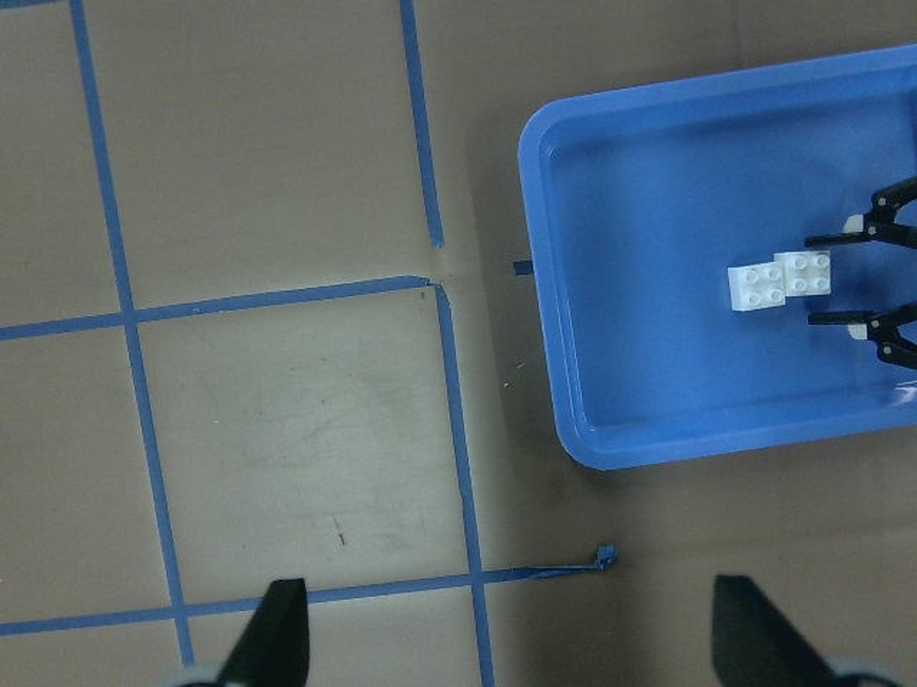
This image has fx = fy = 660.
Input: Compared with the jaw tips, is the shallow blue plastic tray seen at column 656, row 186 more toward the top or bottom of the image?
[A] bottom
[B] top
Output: B
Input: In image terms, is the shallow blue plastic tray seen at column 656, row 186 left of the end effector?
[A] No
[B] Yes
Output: A
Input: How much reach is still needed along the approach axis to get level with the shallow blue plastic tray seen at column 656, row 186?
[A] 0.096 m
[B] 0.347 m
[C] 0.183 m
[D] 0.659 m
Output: B
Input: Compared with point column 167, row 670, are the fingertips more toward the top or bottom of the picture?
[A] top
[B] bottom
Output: A
